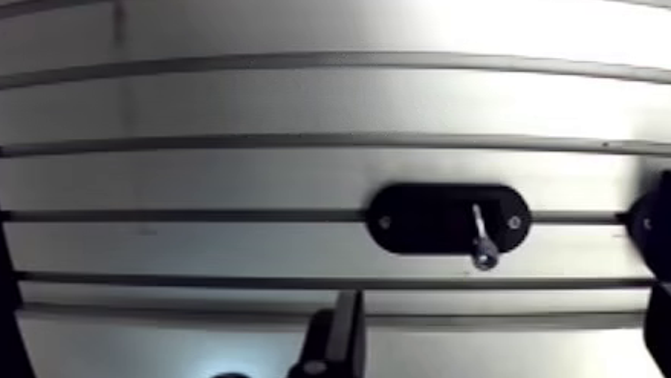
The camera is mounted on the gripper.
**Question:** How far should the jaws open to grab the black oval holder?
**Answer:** Approximately 1.7 in.

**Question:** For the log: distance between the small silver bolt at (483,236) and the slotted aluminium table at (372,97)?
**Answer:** Approximately 4.2 in.

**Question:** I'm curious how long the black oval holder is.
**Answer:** Approximately 4.1 in.

